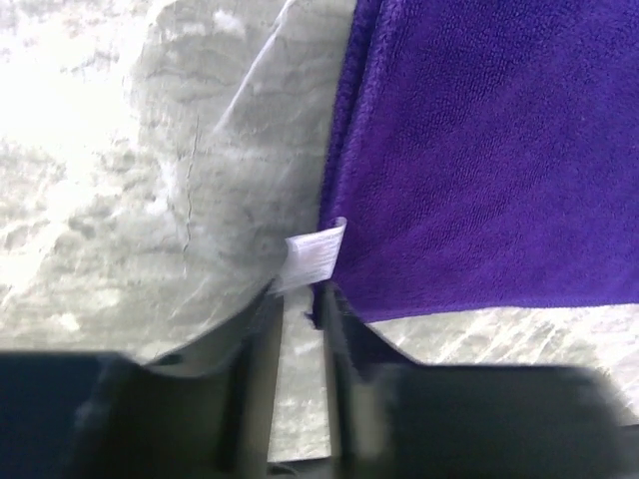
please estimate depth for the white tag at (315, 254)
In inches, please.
5.5 in
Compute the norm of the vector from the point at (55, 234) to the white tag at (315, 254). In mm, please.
85 mm
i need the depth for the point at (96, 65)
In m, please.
0.105 m
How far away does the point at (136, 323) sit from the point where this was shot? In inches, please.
6.0 in
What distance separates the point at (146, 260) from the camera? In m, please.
0.139 m
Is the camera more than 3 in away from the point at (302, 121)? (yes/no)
Yes
